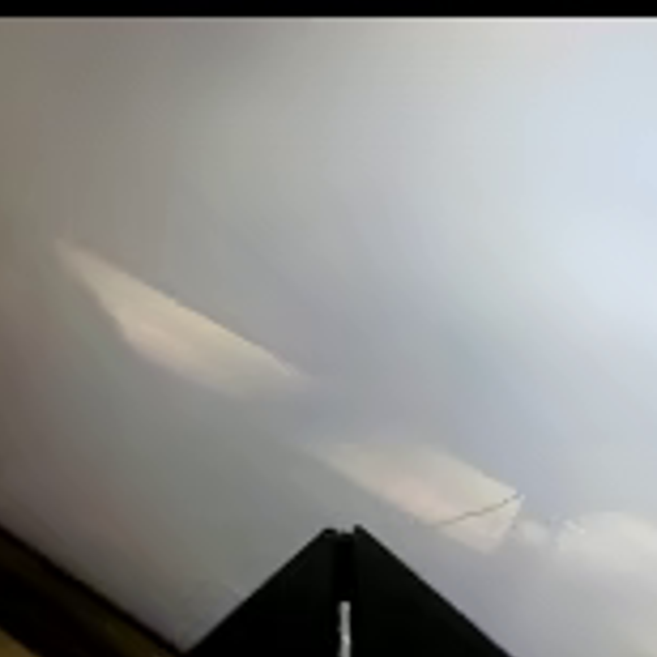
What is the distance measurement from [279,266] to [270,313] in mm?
14

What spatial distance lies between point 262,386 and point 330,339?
2.8 cm

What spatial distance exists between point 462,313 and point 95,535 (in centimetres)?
15.6

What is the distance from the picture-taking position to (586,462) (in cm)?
24.6

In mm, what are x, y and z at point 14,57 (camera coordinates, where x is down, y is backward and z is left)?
(-79, -297, 92)

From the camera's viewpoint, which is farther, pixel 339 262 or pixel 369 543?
pixel 339 262

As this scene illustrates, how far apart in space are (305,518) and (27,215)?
5.04 inches

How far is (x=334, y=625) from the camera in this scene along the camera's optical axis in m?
0.139

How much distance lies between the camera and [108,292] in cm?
30.3

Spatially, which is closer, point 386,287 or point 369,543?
point 369,543

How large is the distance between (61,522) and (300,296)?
0.426 feet

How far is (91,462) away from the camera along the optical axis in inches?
12.74

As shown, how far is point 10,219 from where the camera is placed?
31.3cm

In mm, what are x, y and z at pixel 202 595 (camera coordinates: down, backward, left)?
(87, -312, 41)

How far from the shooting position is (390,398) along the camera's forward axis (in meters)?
0.267

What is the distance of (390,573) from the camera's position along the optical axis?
14.2 cm

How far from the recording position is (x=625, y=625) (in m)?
0.251

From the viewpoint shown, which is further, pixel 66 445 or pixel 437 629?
pixel 66 445

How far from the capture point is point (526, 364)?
0.249 m

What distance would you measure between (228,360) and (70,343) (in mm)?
59

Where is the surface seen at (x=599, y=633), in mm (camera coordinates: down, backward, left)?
(81, -255, -72)
